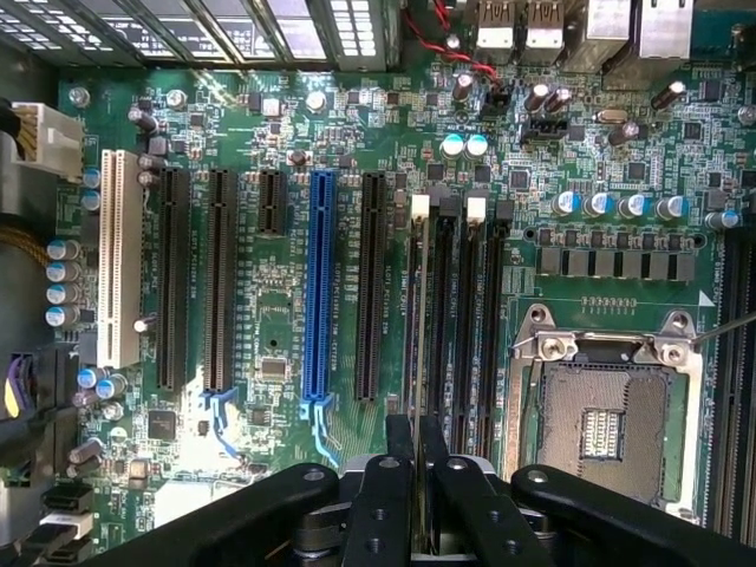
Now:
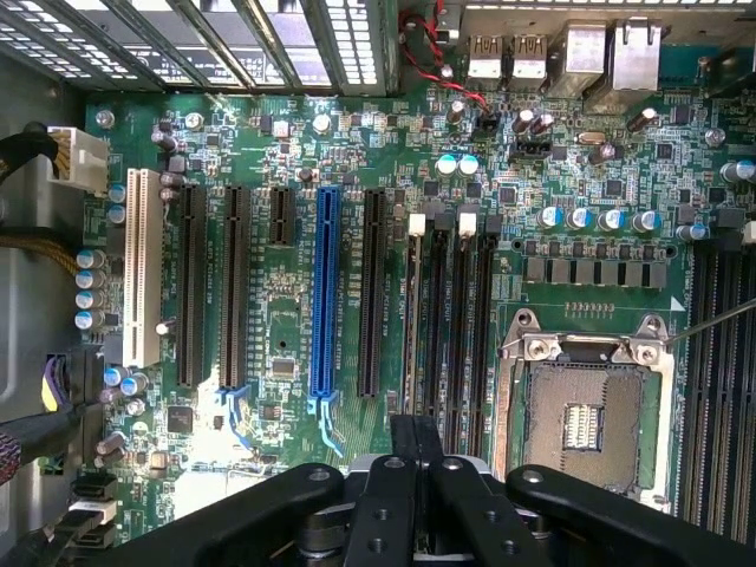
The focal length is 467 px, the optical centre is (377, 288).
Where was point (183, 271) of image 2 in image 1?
[164, 262]
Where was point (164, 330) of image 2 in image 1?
[143, 327]
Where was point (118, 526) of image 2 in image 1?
[95, 540]
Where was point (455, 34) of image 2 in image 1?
[463, 1]
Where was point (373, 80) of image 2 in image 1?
[372, 51]
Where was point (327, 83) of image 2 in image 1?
[322, 56]
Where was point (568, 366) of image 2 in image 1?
[586, 367]
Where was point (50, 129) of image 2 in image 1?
[14, 105]
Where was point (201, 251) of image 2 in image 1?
[184, 241]
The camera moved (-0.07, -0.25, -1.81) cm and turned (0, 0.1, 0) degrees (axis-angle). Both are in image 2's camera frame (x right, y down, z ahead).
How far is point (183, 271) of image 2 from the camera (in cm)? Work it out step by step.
Match in image 1: (164, 262)
Lens distortion: small
Corrected for the turn = (164, 262) rotated by (0, -0.1, 0) degrees = (163, 262)
Shift in x = 163 - 183 = -20 px
Pixels from centre = 163 - 377 = -214 px
Depth = (focal length · move right - pixels from centre · move ahead) / shift = (467 · (-0.07) - (-214) · (-1.81)) / (-20) = (-32.69 - 387.34) / (-20) = -420.03 / (-20) = 21.0 cm
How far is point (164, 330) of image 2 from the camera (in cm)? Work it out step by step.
Match in image 1: (143, 327)
Lens distortion: small
Corrected for the turn = (143, 327) rotated by (0, -0.1, 0) degrees = (142, 327)
Shift in x = 142 - 164 = -22 px
Pixels from centre = 142 - 377 = -235 px
Depth = (focal length · move right - pixels from centre · move ahead) / shift = (467 · (-0.07) - (-235) · (-1.81)) / (-22) = (-32.69 - 425.35) / (-22) = -458.04 / (-22) = 20.8 cm
